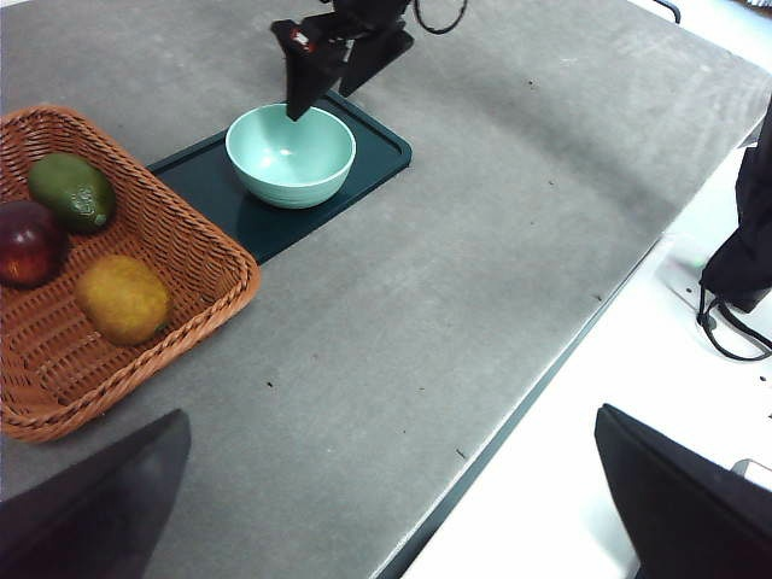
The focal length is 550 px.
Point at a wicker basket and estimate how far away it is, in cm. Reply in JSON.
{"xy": [169, 222], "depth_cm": 45.4}
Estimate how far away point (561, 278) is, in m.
0.54
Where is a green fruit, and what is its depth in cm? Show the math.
Pixel: (74, 189)
Opposite edges: (39, 159), (107, 222)
Size in the image = √((107 − 39)² + (222 − 159)²) = 93 px
True size ≈ 7.6 cm
Distance from the camera = focal length × true size ÷ size in the image = 550 × 7.6 ÷ 93 = 44.9 cm
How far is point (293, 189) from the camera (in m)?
0.50
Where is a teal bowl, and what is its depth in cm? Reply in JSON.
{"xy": [290, 152], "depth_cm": 57.3}
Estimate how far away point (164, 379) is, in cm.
42.3
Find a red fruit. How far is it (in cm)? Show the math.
Pixel: (25, 243)
Opposite edges: (34, 202), (34, 287)
Size in the image = 287 − 202 = 85 px
True size ≈ 6.6 cm
Distance from the camera = focal length × true size ÷ size in the image = 550 × 6.6 ÷ 85 = 42.7 cm
